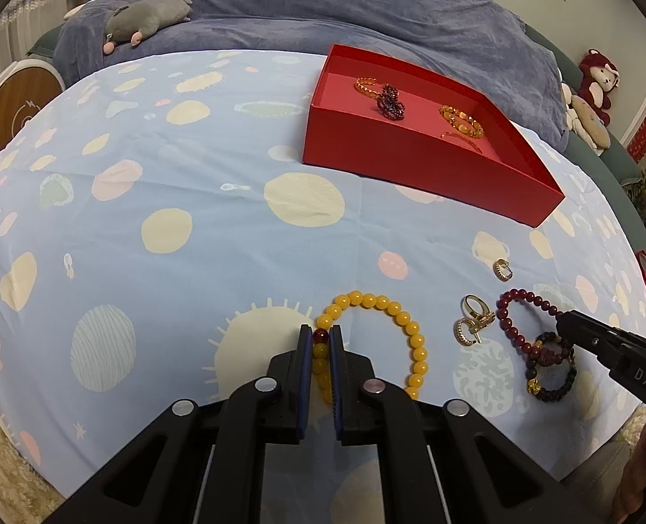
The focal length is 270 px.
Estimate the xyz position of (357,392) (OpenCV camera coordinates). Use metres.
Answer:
(0.011, 0.040, 0.077)

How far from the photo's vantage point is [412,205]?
0.620 ft

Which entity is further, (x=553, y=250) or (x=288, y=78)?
(x=288, y=78)

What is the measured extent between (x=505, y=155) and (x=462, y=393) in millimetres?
293

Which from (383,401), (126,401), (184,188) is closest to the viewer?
(383,401)

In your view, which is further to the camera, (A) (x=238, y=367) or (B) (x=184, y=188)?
(B) (x=184, y=188)

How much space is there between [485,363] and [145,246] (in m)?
0.21

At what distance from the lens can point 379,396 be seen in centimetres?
7.2

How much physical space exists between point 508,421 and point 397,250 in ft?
0.43

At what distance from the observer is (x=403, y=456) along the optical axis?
0.05 m

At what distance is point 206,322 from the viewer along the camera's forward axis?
0.12m

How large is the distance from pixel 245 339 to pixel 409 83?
38.9 cm

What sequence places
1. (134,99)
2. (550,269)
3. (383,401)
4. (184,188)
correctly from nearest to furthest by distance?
1. (383,401)
2. (184,188)
3. (550,269)
4. (134,99)

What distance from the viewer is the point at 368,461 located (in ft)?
0.32

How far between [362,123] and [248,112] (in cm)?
13.2

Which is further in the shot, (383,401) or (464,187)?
(464,187)

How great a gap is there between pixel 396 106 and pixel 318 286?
248 mm

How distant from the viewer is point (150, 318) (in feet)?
0.38

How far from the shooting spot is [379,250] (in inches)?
6.37

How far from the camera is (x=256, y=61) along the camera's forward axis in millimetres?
320

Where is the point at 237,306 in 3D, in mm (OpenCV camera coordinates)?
(-42, 22, 128)

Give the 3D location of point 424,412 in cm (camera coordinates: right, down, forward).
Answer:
(3.1, 4.6, 6.9)

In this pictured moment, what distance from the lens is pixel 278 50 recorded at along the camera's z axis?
642 mm
